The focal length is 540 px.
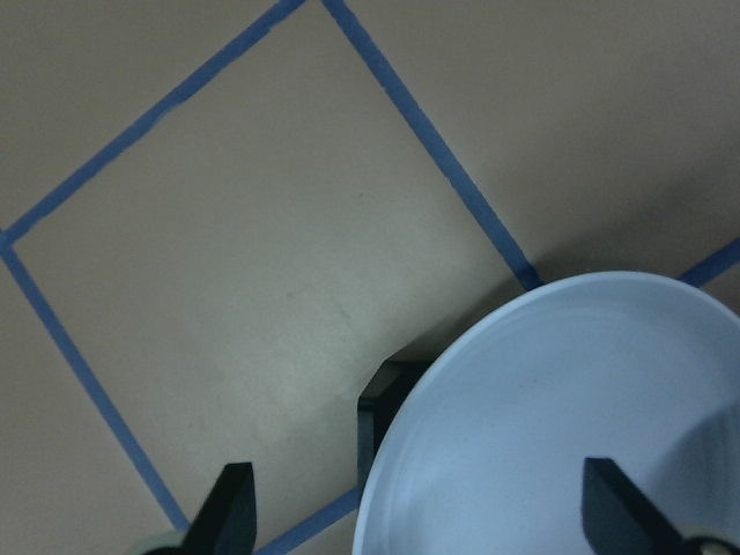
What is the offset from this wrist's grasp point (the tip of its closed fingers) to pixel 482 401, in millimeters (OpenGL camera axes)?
(36, 4, -76)

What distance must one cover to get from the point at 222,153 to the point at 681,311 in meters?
0.23

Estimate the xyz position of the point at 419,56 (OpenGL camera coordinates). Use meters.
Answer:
(0.023, 0.114, -0.272)

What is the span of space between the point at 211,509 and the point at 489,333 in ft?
0.43

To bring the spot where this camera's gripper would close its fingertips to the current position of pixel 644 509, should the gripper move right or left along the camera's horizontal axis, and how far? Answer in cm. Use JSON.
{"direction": "right", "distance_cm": 4.7}

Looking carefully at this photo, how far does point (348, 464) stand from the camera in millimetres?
288

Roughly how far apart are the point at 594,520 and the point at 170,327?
23.8 centimetres

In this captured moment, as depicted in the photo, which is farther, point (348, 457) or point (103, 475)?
point (103, 475)

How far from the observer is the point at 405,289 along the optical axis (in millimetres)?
278

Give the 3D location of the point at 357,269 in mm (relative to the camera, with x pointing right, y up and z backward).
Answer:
(-8, 5, -282)

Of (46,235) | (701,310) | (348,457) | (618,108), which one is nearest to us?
(701,310)

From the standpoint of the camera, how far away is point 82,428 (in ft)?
1.02

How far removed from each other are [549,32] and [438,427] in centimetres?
19.7

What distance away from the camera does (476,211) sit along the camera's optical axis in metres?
0.27

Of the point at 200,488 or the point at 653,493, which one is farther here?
the point at 200,488

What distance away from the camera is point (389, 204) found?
27.8cm

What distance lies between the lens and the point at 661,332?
22.6 centimetres

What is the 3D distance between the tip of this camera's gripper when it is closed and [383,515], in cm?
7.4

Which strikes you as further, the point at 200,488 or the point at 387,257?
the point at 200,488

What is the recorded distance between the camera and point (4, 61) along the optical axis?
0.31 metres

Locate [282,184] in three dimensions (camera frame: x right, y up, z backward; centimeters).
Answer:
(-4.8, 5.1, -28.6)

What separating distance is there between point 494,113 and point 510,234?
2.39 inches

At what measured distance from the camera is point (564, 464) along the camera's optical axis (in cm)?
24.4

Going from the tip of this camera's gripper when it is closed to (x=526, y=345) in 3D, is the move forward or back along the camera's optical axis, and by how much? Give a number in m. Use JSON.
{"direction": "forward", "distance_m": 0.071}

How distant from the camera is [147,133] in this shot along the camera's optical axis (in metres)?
0.30

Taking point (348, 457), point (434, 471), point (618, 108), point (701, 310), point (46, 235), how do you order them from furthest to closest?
point (46, 235) > point (348, 457) > point (618, 108) > point (434, 471) > point (701, 310)

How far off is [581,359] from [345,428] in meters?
0.13
